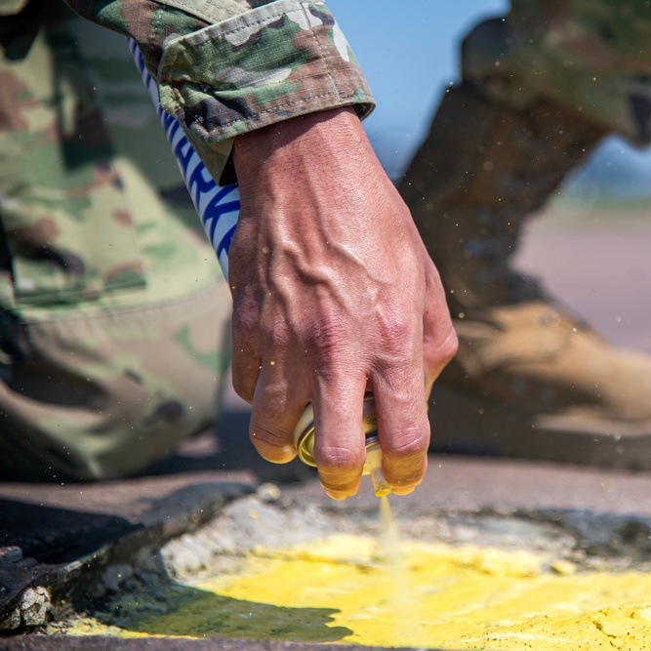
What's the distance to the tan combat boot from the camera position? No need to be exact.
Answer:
About 940 mm.
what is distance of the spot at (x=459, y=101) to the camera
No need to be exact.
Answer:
It's roughly 852 mm from the lens.
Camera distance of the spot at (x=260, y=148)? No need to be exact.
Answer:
Roughly 558 mm from the viewpoint.
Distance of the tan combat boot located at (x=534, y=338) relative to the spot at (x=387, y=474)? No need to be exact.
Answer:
It's about 384 mm.
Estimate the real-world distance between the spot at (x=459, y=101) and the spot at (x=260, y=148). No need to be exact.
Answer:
My estimate is 310 mm.
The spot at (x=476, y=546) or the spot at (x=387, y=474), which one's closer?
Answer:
The nearer one is the spot at (x=387, y=474).
